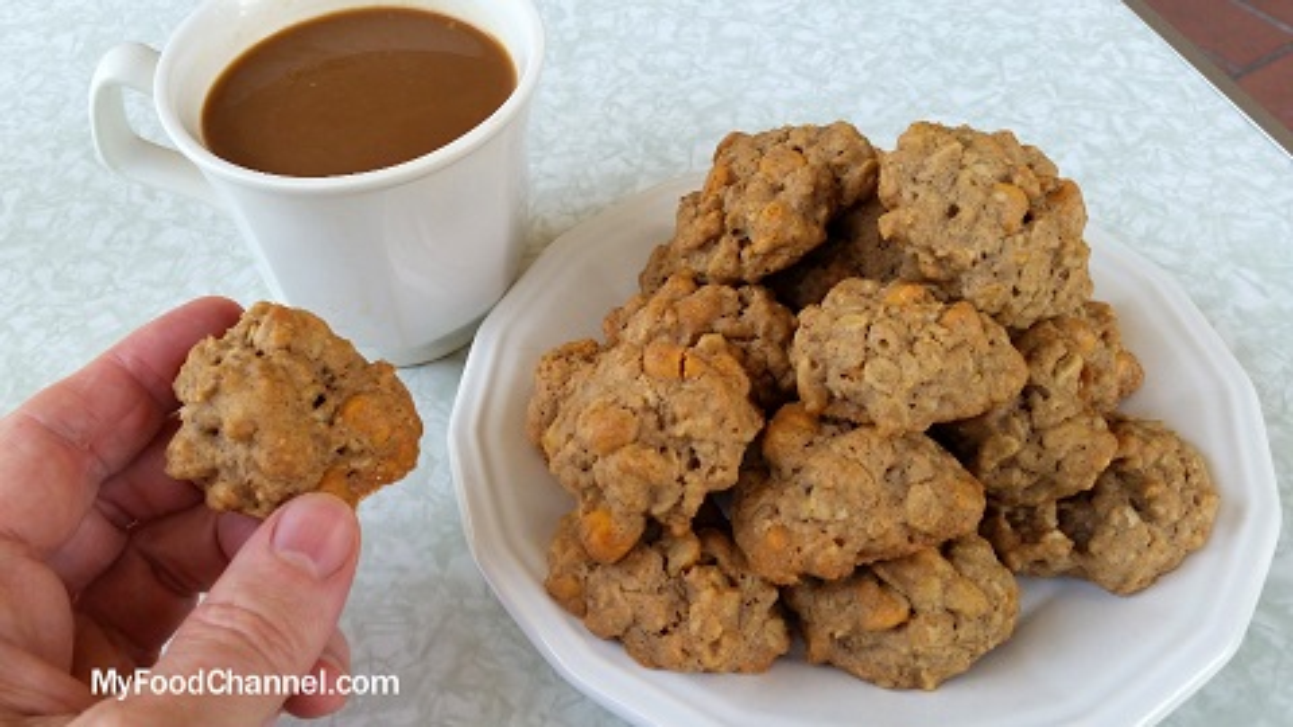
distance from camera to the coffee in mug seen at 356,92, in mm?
Roughly 419 mm
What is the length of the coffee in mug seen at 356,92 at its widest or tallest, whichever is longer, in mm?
Roughly 71 mm
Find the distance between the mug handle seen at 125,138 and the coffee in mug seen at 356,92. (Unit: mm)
Roughly 57 mm
